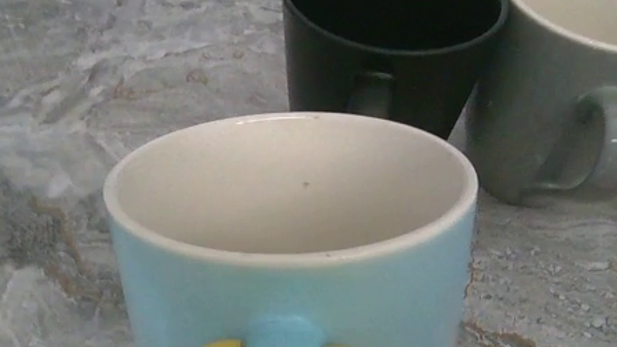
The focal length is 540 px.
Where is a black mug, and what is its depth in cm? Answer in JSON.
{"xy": [395, 21], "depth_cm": 25.1}
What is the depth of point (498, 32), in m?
0.20
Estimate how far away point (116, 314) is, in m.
0.23
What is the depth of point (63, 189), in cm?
27.0
